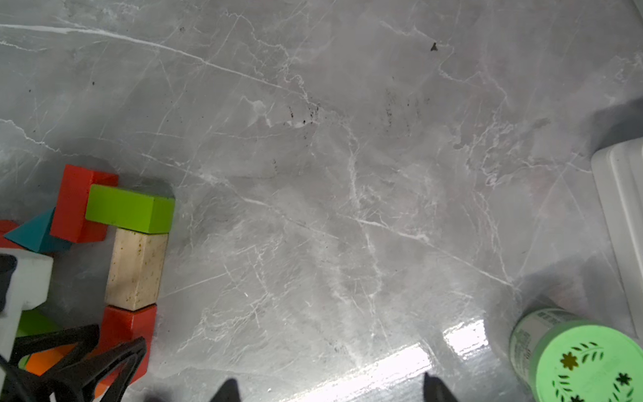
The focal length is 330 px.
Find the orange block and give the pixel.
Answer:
(47, 360)

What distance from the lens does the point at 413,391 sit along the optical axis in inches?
10.47

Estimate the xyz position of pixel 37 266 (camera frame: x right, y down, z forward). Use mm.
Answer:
(-171, 37, 196)

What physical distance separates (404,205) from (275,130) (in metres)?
0.126

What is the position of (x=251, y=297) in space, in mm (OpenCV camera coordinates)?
(-61, 80, 289)

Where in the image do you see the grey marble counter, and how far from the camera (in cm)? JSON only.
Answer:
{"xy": [346, 123], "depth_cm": 28.5}

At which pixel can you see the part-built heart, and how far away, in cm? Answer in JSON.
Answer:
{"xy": [74, 206], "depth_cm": 28.4}

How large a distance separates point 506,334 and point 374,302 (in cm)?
10.3

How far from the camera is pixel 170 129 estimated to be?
30.7cm

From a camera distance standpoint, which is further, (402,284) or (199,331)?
(199,331)

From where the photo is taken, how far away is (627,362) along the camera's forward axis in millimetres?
200

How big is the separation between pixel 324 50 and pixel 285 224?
0.144m

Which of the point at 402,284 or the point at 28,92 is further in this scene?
the point at 28,92

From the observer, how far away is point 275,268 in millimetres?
287

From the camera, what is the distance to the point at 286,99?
29.3cm

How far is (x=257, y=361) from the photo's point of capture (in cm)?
28.5

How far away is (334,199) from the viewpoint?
0.283m

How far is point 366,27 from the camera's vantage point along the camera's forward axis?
287mm

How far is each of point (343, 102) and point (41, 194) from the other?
1.005 ft

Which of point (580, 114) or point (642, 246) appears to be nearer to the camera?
point (642, 246)
